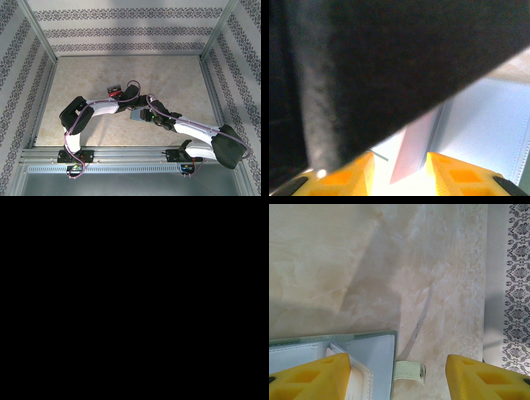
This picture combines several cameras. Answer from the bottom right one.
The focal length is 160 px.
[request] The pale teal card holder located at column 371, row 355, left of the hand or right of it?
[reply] Left.
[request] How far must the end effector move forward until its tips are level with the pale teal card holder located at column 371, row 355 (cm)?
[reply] About 4.6 cm.
